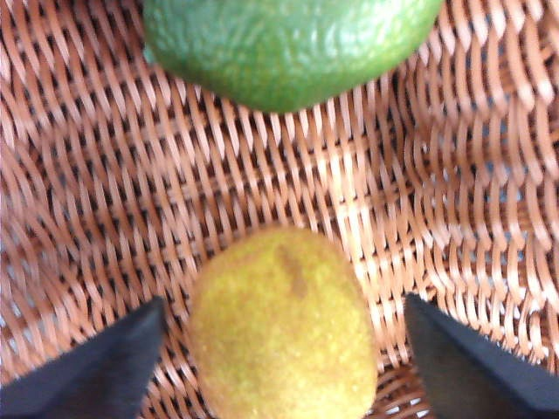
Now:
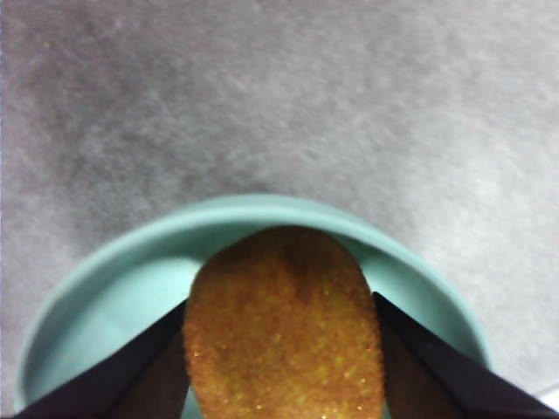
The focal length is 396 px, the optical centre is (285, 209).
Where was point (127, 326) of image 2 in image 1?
out of view
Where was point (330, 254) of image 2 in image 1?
moved
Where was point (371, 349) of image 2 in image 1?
moved
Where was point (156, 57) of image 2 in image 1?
out of view
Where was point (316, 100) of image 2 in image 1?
out of view
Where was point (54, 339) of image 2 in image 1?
out of view
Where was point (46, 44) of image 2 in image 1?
out of view
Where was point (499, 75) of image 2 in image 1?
out of view
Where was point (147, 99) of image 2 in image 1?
out of view
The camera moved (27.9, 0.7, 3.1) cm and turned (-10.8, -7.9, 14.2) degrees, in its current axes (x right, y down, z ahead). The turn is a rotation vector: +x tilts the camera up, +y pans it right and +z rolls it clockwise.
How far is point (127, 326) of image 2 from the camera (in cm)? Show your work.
In image 1: out of view, so can't triangulate
Estimated depth: about 14.6 cm
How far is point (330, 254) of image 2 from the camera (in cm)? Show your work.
In image 1: it moved, so can't triangulate
Estimated depth: about 9.9 cm
